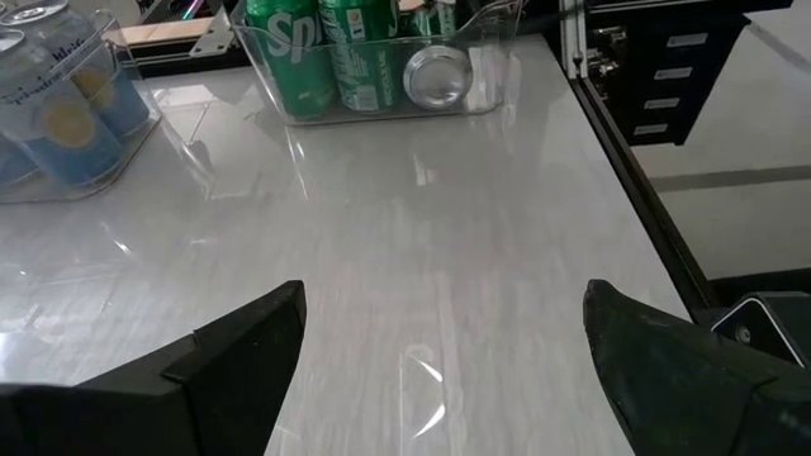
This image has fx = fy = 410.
To center the green can at (297,61) on the tool axis, the gripper moves 11cm to the left and 7cm up.
To center the silver-topped can at (55,25) on the tool axis, the gripper moves 31cm to the left and 10cm up.
The Euclidean distance from the gripper fingertips to the silver lid at (437,76) is 31cm.
The gripper's remaining advance to be level with the green can at (297,61) is 29cm.
